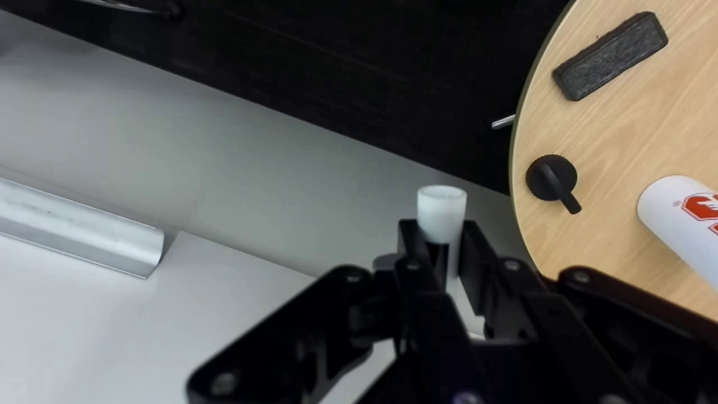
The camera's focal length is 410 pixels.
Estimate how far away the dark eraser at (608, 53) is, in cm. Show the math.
True size ~ 5.2 cm
Edge pixels: (599, 38), (621, 73)
Size in the image = sqrt((621 - 599)**2 + (73 - 38)**2) = 41 px
Depth = focal length * true size / size in the image = 410 * 5.2 / 41 = 52.0 cm
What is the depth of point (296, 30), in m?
1.32
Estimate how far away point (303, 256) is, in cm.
66.9
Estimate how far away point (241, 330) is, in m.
0.48
